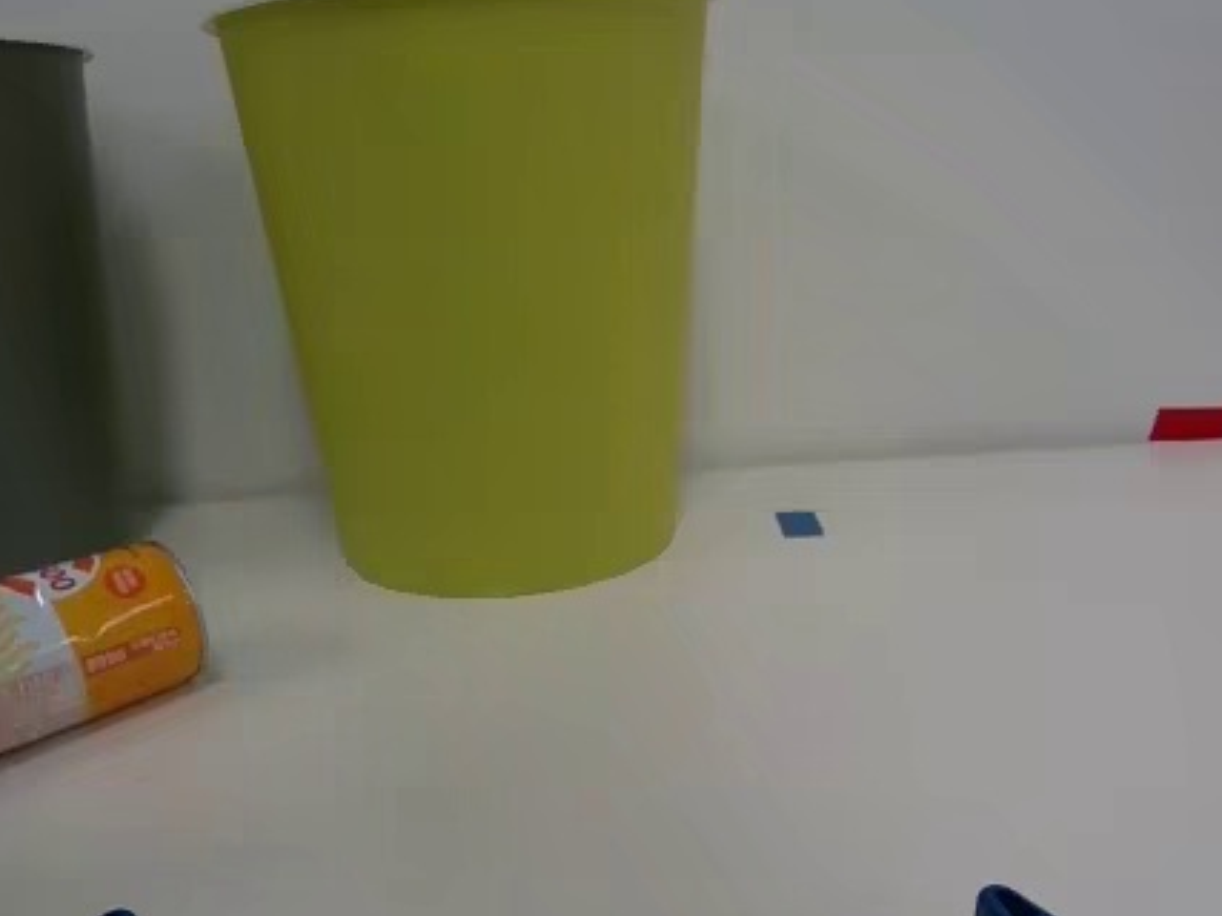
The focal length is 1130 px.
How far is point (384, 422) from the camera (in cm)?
44.9
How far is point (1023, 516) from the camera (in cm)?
52.7
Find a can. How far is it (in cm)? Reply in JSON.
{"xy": [21, 656], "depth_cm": 35.3}
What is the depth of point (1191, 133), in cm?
57.1
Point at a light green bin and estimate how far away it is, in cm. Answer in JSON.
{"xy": [485, 250], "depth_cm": 40.8}
